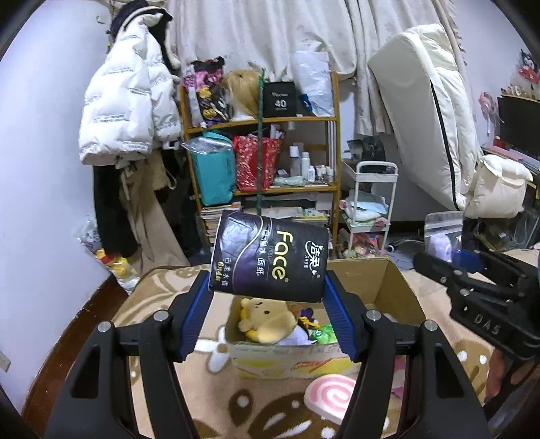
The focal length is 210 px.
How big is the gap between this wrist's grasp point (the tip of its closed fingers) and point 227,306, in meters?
0.286

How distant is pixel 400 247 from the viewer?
1089mm

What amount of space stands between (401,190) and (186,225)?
1.358 m

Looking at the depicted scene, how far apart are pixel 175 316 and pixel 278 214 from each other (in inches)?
38.09

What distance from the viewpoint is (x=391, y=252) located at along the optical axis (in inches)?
43.00

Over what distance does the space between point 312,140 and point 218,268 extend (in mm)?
1123

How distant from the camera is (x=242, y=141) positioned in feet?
2.828

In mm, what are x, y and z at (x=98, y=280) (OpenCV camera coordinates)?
(-960, 342, 861)

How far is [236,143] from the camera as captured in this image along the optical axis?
0.875m

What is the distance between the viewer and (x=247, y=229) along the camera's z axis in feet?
0.360

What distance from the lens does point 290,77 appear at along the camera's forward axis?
0.813 metres

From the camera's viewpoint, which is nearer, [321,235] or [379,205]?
[321,235]

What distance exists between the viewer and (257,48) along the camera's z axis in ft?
2.663

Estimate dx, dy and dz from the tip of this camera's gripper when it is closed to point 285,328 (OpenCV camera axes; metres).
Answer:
(0.023, 0.095, 0.095)

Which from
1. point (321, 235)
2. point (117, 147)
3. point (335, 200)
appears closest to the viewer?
point (321, 235)

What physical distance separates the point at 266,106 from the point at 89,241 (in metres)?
1.035

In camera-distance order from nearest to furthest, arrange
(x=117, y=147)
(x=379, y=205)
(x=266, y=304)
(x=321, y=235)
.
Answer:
(x=321, y=235), (x=266, y=304), (x=117, y=147), (x=379, y=205)

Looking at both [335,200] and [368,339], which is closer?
[368,339]

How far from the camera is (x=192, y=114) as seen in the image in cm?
80.5

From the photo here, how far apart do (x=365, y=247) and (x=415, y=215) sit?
1.989 ft

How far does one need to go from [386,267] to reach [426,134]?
611 mm

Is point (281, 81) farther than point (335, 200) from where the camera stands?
No

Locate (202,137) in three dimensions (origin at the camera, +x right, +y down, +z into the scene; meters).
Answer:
(-0.284, -0.360, 0.833)

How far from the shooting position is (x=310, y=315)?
1.017 feet

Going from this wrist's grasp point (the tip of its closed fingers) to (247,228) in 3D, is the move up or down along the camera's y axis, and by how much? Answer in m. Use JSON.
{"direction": "up", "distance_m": 0.031}

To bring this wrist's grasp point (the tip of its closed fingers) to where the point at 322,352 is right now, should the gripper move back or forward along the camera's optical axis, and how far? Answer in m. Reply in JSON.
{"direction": "forward", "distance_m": 0.055}

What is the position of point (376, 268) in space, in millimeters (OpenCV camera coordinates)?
(182, 81, 305)
